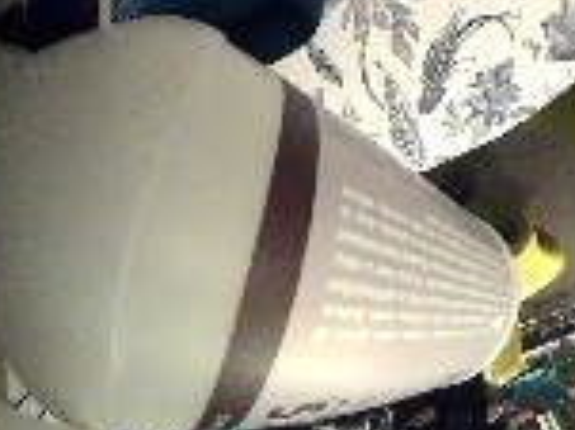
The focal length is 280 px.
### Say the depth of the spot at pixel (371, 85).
24.9 cm

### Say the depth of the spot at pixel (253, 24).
14.8 cm

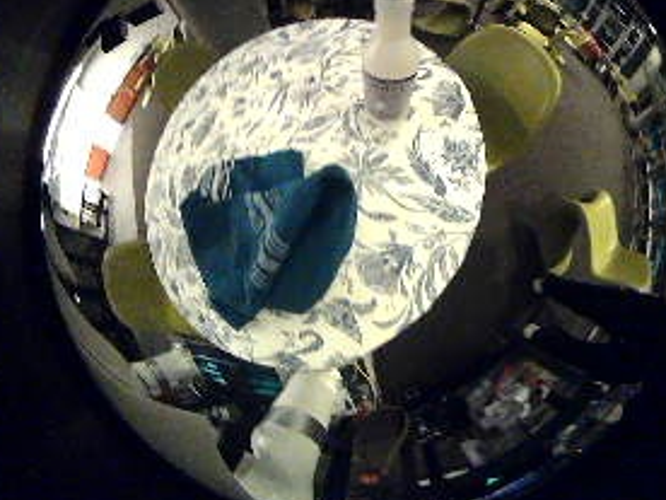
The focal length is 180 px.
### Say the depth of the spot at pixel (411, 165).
25.4 cm

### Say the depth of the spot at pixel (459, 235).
24.3 cm

